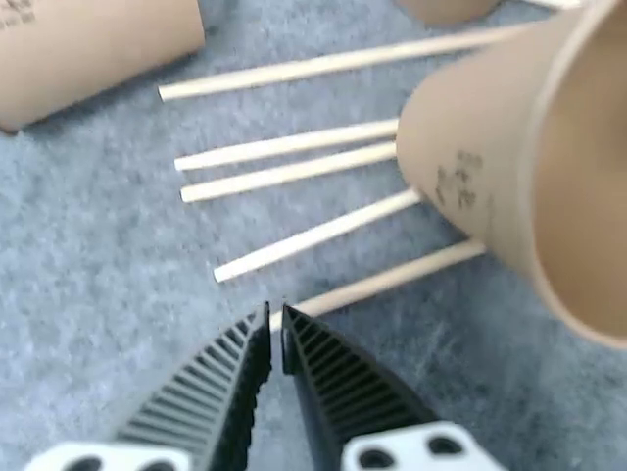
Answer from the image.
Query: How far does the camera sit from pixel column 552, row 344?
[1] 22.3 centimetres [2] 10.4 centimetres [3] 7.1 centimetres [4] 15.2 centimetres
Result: 4
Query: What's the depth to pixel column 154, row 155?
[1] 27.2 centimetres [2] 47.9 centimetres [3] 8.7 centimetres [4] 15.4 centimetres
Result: 4
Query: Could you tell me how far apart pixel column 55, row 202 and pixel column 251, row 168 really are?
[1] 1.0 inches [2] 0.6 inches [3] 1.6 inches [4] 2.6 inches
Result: 4
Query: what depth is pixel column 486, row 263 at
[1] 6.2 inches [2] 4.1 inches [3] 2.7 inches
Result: 1
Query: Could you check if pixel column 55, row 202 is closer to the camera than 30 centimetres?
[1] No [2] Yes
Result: 2
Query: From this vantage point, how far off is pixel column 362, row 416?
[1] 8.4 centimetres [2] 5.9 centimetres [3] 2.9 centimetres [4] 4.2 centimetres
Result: 1
